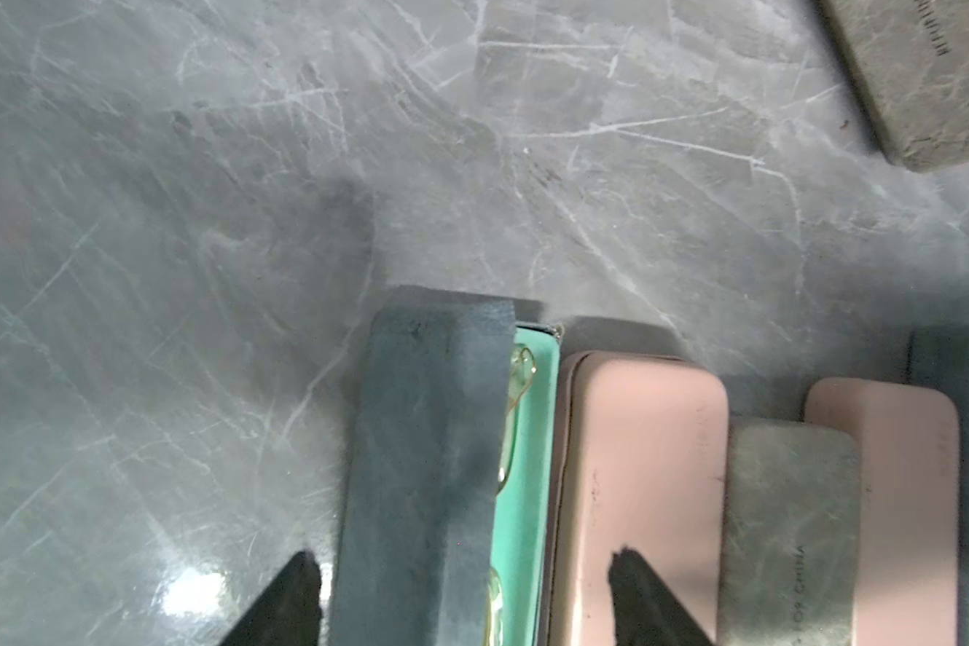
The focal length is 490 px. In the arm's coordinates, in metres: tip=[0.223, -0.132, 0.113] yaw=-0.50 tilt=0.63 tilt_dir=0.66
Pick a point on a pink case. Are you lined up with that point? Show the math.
Pink case: at (640, 409)
Where the gripper would land if lowered straight down: (448, 530)
Offset right in the picture ≈ 0.087 m
Offset up in the picture ≈ 0.019 m
Picture right, in the arm's axes = (cos(yaw), sin(yaw)) = (cos(-0.50), sin(-0.50)) = (0.878, -0.479)
Picture up, in the arm's axes = (-sin(yaw), cos(yaw)) = (0.479, 0.878)
Move = offset right × picture right + offset up × picture up = 0.087 × (0.878, -0.479) + 0.019 × (0.479, 0.878) = (0.085, -0.025) m
Target = tip + move = (0.223, -0.132) + (0.085, -0.025) = (0.308, -0.157) m
Length of the move = √(0.085² + (-0.025)²) = 0.089 m
Lined up (within 0.02 m)? 0.089 ≥ 0.02, so no
